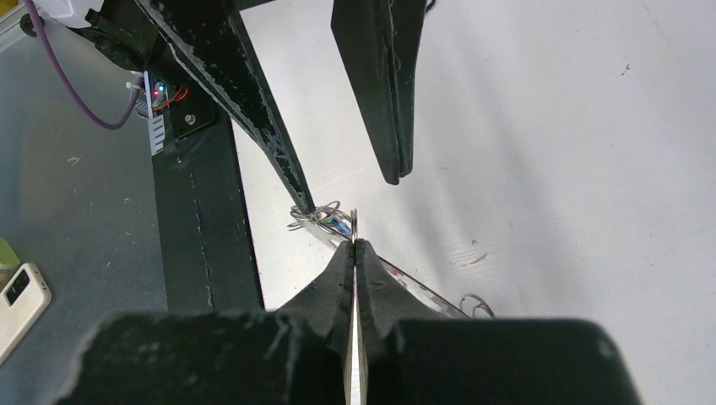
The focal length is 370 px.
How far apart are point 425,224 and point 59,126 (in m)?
0.609

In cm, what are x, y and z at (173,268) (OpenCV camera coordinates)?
(-23.0, 7.9, 45.0)

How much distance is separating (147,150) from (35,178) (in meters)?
0.237

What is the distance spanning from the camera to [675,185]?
297 mm

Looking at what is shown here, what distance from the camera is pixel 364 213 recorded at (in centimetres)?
38.2

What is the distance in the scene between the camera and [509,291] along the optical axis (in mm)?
323

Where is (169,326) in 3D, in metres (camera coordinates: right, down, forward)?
(-0.017, 0.011, 0.033)

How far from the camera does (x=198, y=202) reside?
0.457m

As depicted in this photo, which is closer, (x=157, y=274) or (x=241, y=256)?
(x=241, y=256)

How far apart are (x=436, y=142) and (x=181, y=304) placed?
1.154ft

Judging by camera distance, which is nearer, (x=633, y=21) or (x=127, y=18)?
(x=633, y=21)

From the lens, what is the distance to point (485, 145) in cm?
35.3

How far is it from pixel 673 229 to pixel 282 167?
33.3 centimetres

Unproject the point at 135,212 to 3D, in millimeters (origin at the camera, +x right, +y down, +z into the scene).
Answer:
(-302, 9, 490)

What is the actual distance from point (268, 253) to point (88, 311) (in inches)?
11.34

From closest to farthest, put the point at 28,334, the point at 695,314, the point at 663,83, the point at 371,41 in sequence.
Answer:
the point at 371,41, the point at 695,314, the point at 663,83, the point at 28,334

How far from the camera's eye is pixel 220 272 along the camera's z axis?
42.7 cm

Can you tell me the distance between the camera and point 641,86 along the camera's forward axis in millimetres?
318

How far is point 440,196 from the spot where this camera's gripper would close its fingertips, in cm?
22.6

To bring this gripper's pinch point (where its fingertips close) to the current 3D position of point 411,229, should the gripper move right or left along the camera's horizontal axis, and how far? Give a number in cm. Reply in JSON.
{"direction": "right", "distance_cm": 5.4}

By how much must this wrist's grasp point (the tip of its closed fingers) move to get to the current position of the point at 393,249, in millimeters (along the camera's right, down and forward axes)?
(36, 26, 215)

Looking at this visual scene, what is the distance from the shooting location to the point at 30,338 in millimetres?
512

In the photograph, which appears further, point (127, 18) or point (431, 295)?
point (127, 18)

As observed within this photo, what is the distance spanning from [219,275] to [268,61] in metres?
0.273

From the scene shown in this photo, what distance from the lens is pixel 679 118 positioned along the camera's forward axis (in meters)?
0.304

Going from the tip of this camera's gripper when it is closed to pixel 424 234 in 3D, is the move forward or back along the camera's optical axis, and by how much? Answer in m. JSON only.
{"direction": "forward", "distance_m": 0.208}

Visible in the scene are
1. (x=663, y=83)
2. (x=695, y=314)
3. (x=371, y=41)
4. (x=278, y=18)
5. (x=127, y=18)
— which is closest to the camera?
(x=371, y=41)
